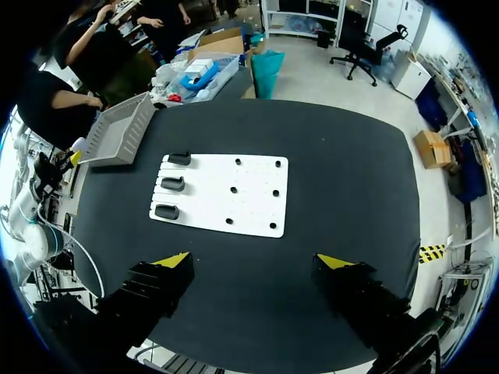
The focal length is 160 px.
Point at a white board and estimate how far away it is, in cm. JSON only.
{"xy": [250, 198], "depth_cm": 31.2}
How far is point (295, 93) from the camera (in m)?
1.336
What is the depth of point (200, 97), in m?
0.553
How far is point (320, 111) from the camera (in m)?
0.360
